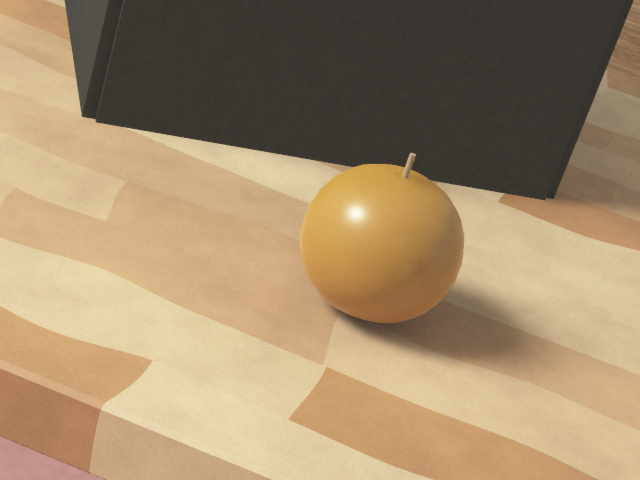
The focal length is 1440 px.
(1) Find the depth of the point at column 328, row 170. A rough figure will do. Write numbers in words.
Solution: seventy centimetres
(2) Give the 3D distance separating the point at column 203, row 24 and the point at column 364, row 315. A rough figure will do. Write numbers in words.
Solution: eighteen centimetres
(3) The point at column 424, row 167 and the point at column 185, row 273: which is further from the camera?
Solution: the point at column 424, row 167
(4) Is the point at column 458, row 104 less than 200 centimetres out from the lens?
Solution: yes
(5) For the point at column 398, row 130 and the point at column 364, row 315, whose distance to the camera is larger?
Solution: the point at column 398, row 130
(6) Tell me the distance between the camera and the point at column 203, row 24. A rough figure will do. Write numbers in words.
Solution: sixty-six centimetres
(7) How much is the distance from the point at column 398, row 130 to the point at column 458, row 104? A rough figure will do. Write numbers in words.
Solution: three centimetres
